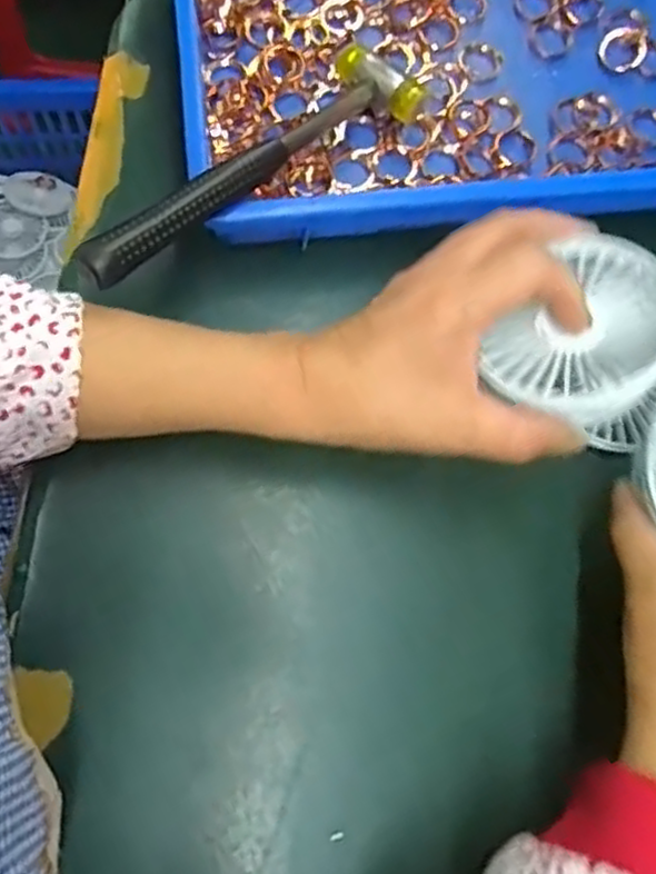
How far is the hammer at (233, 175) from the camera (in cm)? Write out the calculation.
Edges: (71, 259), (401, 75)
Real size across the view ≈ 20.2 cm
Size in the image = √((401 − 71)² + (259 − 75)²) = 378 px
Focal length ≈ 770 px
Distance = focal length × real size ÷ size in the image = 770 × 20.2 ÷ 378 = 41.1 cm
